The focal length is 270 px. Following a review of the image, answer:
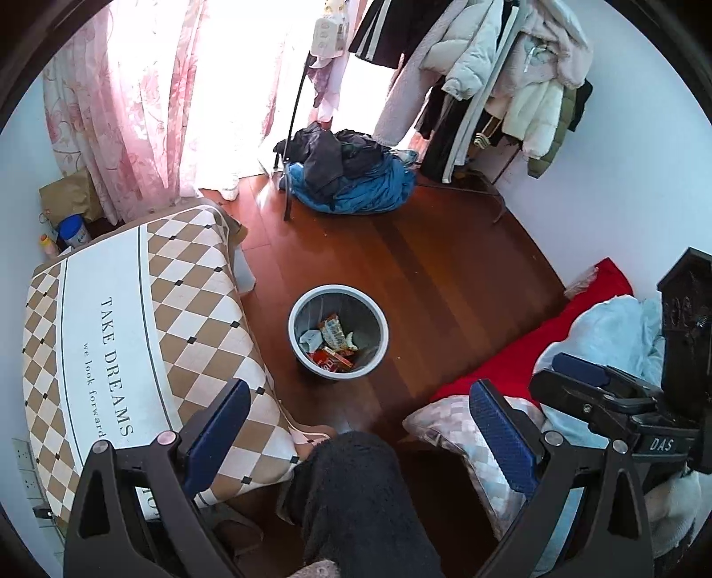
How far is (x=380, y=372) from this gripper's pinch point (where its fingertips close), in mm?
839

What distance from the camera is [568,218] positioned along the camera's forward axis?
4.353ft

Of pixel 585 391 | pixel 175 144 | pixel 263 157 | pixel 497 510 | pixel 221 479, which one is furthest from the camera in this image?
pixel 263 157

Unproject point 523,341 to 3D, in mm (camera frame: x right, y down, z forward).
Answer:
(613, 146, 874)

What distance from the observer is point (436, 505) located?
0.732 metres

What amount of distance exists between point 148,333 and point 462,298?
3.946 feet

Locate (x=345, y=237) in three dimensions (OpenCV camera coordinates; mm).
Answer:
(-60, -293, 1198)

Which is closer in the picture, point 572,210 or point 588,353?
point 588,353

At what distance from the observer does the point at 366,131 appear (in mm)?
1247

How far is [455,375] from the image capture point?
1011 mm

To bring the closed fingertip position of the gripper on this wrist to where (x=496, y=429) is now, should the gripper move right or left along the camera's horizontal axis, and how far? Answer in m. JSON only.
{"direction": "right", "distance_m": 0.052}

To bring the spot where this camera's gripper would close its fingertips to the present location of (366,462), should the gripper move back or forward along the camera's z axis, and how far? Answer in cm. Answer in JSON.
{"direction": "forward", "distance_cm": 20.6}

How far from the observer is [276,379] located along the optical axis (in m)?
0.831

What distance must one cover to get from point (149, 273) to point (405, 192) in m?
1.158

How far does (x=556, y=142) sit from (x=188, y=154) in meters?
1.700

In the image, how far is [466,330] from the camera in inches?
44.55

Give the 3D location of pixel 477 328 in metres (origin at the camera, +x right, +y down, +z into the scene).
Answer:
(0.540, 0.118, 1.156)

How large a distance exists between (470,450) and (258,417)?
1.244 feet

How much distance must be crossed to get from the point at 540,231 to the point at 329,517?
1988 mm

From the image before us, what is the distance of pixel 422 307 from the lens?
112.5 cm

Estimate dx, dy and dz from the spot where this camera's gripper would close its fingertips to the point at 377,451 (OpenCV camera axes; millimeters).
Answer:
(27, 184, 225)

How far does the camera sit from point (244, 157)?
1064 millimetres

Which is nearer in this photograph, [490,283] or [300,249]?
[300,249]

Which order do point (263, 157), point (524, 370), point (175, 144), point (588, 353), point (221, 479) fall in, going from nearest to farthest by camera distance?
point (221, 479), point (588, 353), point (524, 370), point (175, 144), point (263, 157)

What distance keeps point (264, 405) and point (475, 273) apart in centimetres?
124.9

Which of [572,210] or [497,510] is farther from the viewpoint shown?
[572,210]

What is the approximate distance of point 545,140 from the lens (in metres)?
0.857
